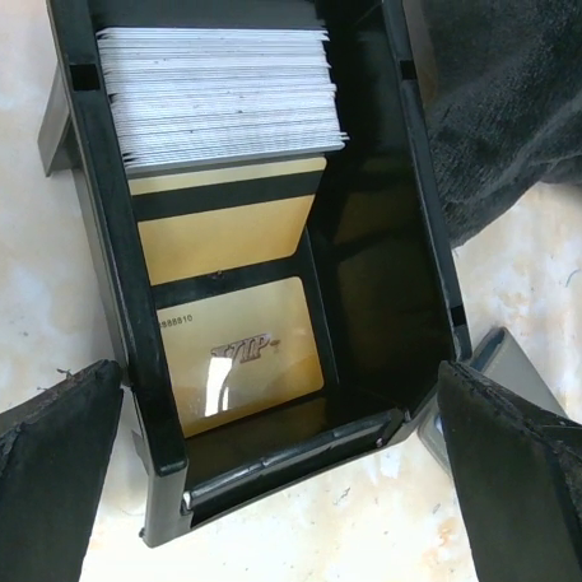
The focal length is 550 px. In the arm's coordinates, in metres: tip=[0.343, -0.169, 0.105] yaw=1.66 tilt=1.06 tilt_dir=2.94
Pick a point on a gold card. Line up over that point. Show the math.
Gold card: pixel (240, 347)
Where the gripper would land: (181, 374)
Gap right in the image ~ 0.026 m
Gap up in the image ~ 0.013 m
Image right, in the arm's axes = (cos(yaw), sin(yaw)) = (cos(1.66), sin(1.66)) = (-0.089, 0.996)
Image up, in the arm's axes = (-sin(yaw), cos(yaw)) = (-0.996, -0.089)
Move = gap right * image right + gap up * image up = 0.026 * (-0.089, 0.996) + 0.013 * (-0.996, -0.089) = (-0.015, 0.025) m
Goal = tip + move = (0.343, -0.169) + (-0.015, 0.025) = (0.328, -0.144) m
Distance to move = sqrt((-0.015)**2 + 0.025**2) = 0.029 m
Already lined up (within 0.02 m)? 0.029 >= 0.02, so no
